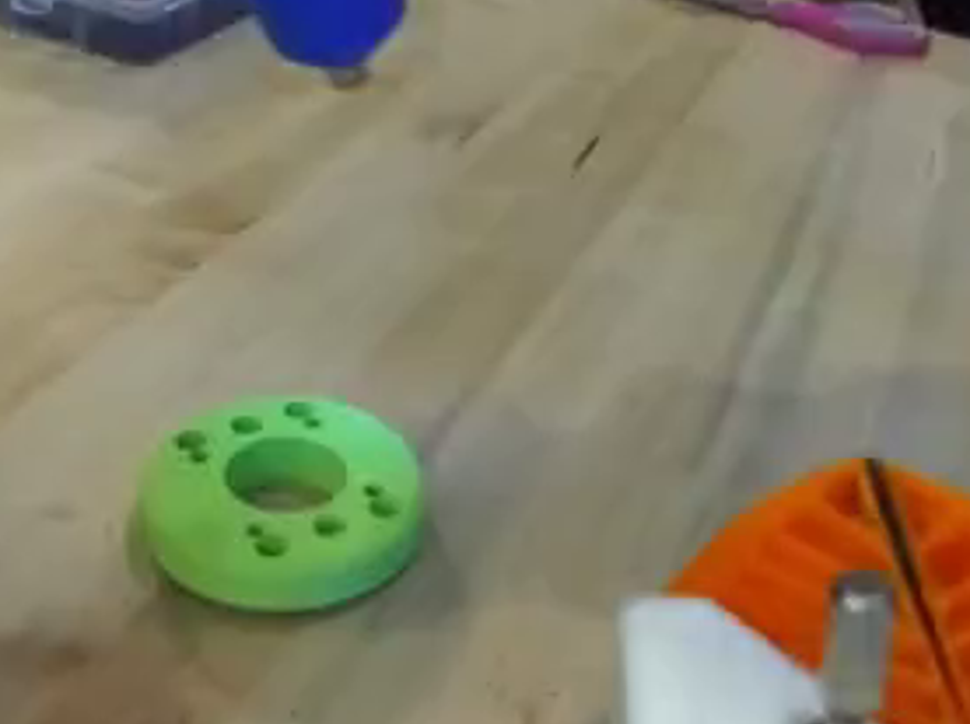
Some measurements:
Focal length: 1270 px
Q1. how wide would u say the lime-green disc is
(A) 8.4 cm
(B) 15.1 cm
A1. (A)

